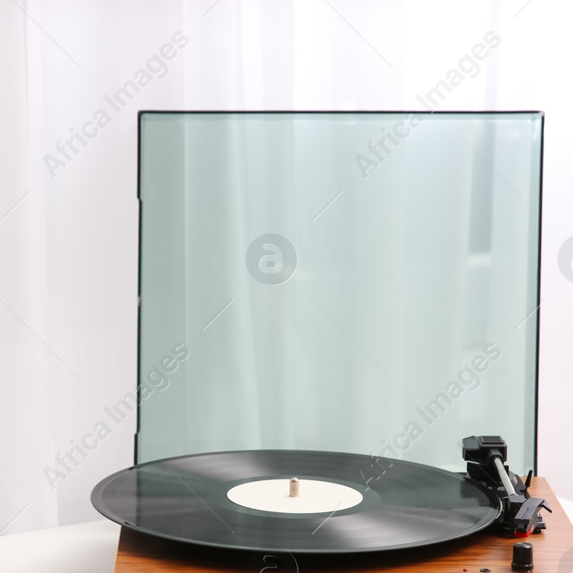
i need the depth for the turntable at <342, 382>
I need it in meters.
Answer: 1.5 m
i need the depth for the white record label at <295, 504>
I need it in meters.
Answer: 1.3 m
i need the depth for the point at <464, 355>
I need it in meters.
Answer: 1.5 m
i need the depth for the black vinyl disc at <334, 529>
I need it in meters.
Answer: 1.2 m
i need the depth for the point at <474, 310>
I need it in meters.
Answer: 1.5 m
i need the depth for the point at <80, 339>
I need it in meters.
Answer: 1.6 m
